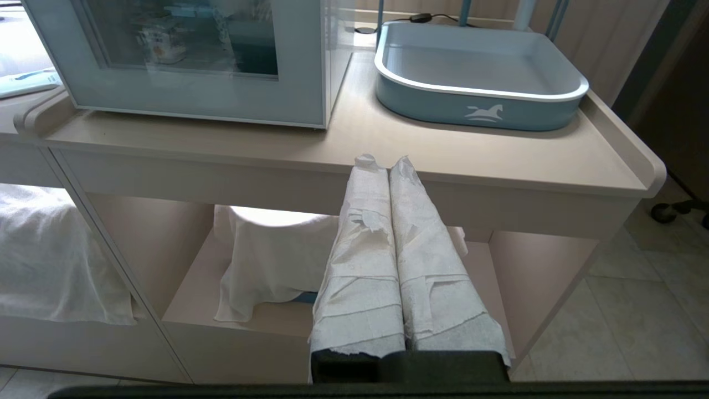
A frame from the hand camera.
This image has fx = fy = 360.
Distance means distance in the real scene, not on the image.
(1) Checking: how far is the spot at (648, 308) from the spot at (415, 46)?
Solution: 139.3 centimeters
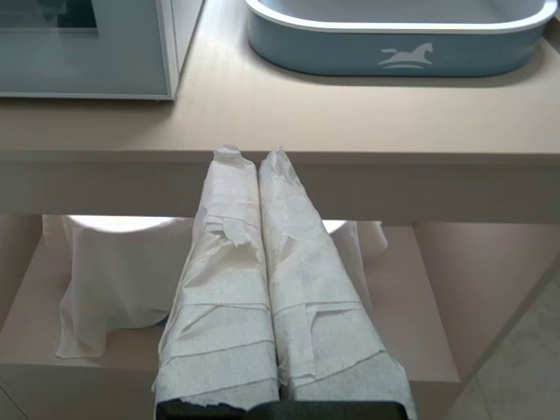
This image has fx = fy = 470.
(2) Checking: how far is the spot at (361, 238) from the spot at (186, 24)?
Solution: 44.2 centimeters
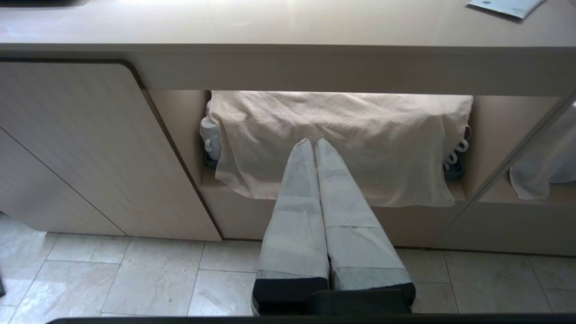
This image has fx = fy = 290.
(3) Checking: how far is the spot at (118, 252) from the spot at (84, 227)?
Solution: 16.6 centimeters
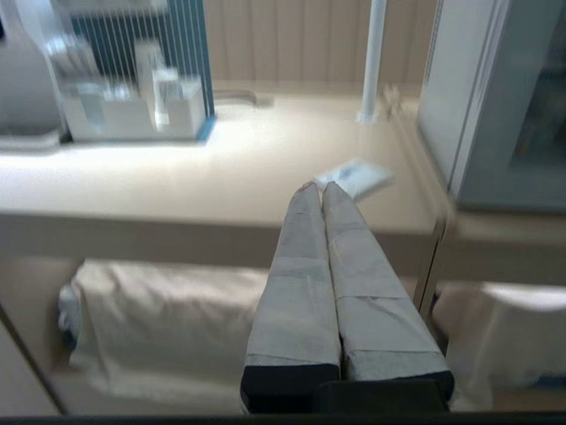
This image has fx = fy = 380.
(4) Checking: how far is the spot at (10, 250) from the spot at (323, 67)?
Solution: 89.3 centimeters
